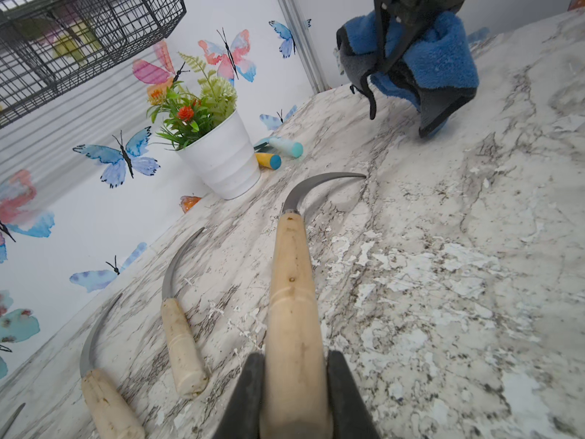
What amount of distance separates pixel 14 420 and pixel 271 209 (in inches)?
15.92

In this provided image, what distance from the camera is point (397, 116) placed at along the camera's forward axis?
38.5 centimetres

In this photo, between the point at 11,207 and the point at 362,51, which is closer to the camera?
the point at 362,51

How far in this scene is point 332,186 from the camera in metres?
0.331

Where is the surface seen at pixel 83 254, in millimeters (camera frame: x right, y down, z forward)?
(-408, 65, 469)

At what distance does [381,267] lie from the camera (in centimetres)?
20.6

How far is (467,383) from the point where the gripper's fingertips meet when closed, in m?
0.104

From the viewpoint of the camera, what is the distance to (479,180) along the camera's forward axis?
0.731 ft

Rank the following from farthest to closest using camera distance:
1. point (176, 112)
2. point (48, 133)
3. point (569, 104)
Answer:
point (48, 133) → point (176, 112) → point (569, 104)

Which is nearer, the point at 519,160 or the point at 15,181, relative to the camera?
the point at 519,160

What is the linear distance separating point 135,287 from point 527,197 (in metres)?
0.492

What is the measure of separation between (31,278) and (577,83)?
79.9 cm

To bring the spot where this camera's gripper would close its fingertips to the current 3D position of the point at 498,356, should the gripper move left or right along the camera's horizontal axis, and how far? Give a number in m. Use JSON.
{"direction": "right", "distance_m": 0.112}

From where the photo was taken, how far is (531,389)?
11.9cm

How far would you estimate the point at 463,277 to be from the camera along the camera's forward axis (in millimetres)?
170

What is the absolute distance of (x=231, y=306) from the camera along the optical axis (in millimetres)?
255

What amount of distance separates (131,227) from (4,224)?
0.181 m

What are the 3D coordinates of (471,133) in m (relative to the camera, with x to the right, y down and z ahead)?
(0.193, -0.087, 0.273)

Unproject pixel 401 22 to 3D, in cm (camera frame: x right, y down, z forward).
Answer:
(9.5, -16.1, 22.2)

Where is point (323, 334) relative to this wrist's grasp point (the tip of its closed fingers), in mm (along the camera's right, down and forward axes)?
(26, 30, 92)

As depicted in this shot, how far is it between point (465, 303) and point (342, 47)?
0.270m

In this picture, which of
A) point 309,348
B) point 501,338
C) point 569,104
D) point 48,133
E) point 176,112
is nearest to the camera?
point 309,348

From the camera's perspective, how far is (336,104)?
567 millimetres

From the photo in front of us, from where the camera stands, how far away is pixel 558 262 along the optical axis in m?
0.151

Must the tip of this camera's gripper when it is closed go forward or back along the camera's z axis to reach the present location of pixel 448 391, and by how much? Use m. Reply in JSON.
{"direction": "forward", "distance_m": 0.037}

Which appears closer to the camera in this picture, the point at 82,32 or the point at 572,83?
the point at 572,83

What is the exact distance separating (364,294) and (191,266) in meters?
0.259
